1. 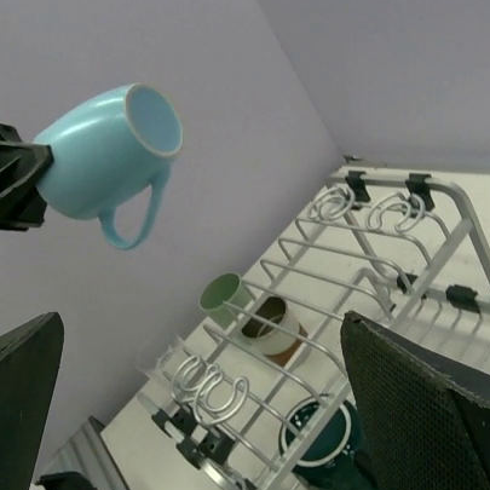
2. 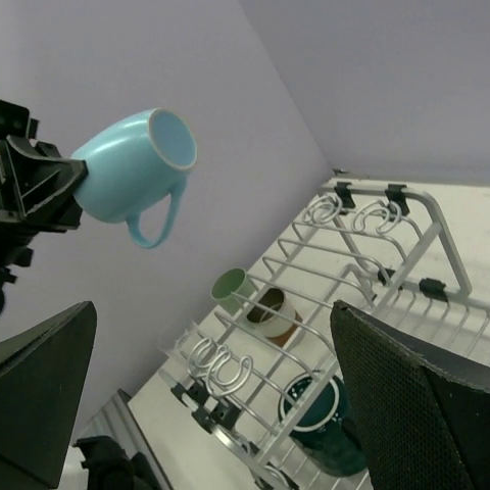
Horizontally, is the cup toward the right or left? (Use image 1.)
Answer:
Right.
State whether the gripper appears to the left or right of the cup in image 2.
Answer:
Left.
